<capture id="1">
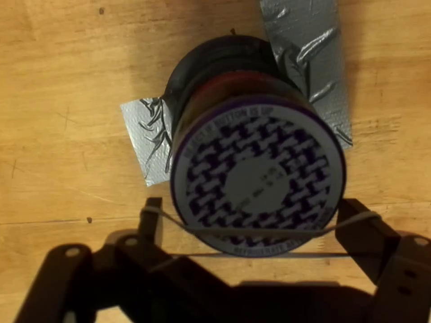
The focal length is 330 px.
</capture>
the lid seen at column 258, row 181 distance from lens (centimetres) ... 13.5
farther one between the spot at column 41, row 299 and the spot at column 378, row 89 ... spot at column 378, row 89
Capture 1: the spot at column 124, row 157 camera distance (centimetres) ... 26.9
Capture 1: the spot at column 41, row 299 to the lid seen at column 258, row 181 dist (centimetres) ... 8.6
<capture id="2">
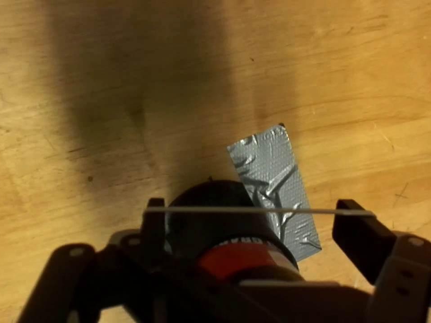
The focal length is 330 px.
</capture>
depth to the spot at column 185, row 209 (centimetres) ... 24.8
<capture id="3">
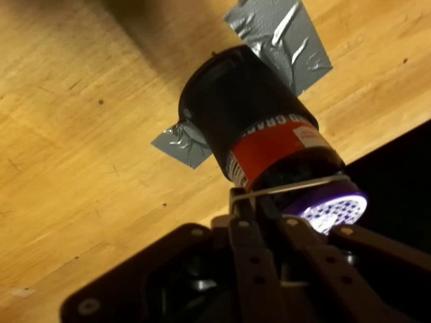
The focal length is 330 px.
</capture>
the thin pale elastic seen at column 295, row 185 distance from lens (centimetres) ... 19.9
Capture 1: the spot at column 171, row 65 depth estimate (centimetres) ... 24.3
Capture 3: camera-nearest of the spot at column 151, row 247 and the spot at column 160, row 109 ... spot at column 151, row 247
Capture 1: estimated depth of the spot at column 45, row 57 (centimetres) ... 23.9
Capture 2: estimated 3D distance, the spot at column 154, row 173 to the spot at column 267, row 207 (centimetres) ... 10.0
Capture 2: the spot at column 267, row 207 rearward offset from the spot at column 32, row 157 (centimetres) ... 4.7
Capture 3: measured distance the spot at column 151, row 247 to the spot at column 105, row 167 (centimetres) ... 21.0
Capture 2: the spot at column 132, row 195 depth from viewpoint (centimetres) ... 25.8
